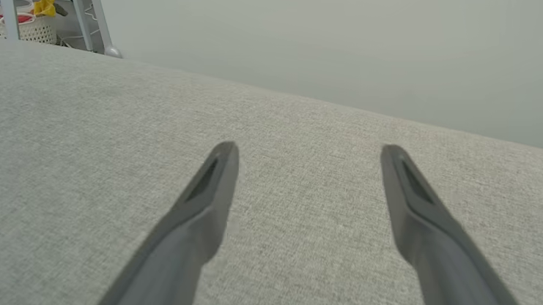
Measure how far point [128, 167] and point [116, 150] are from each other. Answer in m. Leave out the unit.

0.023

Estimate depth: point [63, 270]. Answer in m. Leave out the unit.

0.169

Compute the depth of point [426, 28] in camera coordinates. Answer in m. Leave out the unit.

0.422

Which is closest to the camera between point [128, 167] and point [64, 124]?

point [128, 167]

